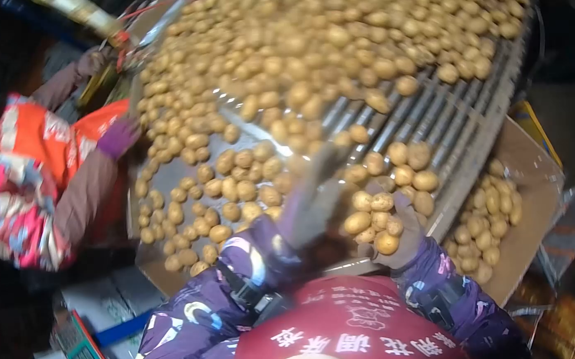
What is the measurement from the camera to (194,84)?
574mm

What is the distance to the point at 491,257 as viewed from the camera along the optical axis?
0.48 meters

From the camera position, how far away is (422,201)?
43.5 cm

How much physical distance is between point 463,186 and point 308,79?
0.38 metres

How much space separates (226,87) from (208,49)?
13.8cm

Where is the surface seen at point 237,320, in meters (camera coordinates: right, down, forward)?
(-0.070, 0.181, 0.289)

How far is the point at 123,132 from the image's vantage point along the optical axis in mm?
529

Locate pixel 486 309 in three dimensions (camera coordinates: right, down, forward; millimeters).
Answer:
(284, 182, 243)

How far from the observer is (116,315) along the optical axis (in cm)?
71.3

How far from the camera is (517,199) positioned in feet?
1.57

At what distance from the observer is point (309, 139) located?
52.5 cm

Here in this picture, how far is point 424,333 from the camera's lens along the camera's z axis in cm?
18.4

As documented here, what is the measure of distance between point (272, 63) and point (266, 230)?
0.38m

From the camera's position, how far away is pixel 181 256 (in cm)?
56.9

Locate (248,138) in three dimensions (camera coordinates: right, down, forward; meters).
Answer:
(-0.092, -0.096, 0.584)

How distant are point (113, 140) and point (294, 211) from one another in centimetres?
50.4
